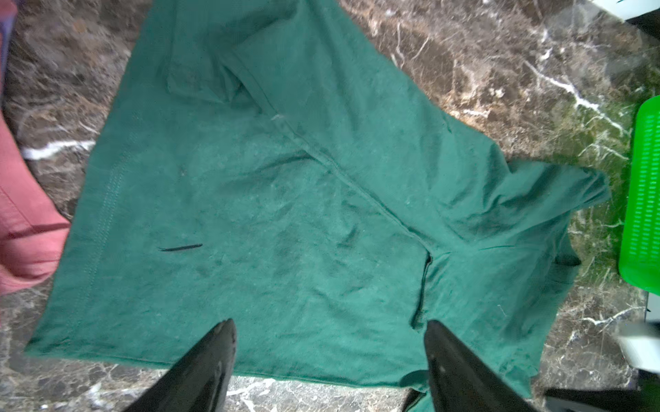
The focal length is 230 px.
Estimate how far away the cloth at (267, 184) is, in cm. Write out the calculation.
Physical size ≈ 57.1 cm
Edge pixels: (88, 167), (569, 215)
Apparent size = √((569 - 88)² + (215 - 167)²) = 483 px
Depth = focal length · physical size / apparent size = 230 · 57.1 / 483 = 27.2 cm
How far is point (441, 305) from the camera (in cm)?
29.8
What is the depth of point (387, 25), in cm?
25.9
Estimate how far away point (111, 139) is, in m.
0.189
